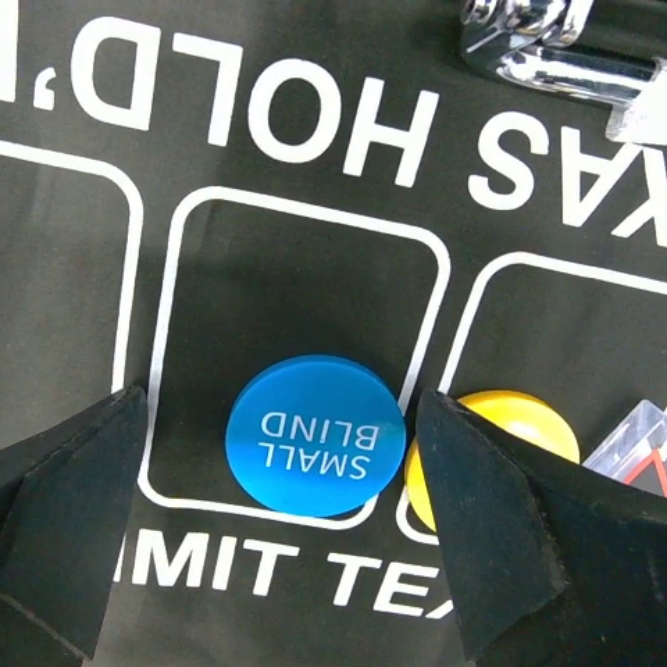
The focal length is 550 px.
1. Across, is the blue disc located at (x=316, y=438) bigger than 7 cm?
no
2. Where along the depth axis is the yellow button located at (x=523, y=416), counting from the camera? Give it in cm. No need to be exact.
15 cm
